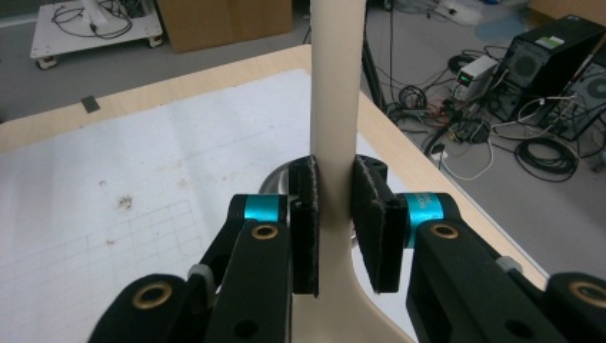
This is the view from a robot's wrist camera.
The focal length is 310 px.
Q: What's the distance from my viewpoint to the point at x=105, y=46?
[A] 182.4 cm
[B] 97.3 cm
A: [A]
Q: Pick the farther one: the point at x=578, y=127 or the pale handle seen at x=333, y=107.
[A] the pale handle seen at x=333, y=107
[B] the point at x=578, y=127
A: [B]
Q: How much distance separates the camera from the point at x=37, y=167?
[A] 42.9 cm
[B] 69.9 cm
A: [A]
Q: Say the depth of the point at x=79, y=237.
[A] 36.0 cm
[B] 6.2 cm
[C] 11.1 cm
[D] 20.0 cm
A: [A]
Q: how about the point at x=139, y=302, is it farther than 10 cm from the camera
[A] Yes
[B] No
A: [B]
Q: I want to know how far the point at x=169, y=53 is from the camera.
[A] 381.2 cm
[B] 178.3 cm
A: [B]
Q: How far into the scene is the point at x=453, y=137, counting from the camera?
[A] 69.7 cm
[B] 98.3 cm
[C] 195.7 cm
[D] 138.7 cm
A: [D]
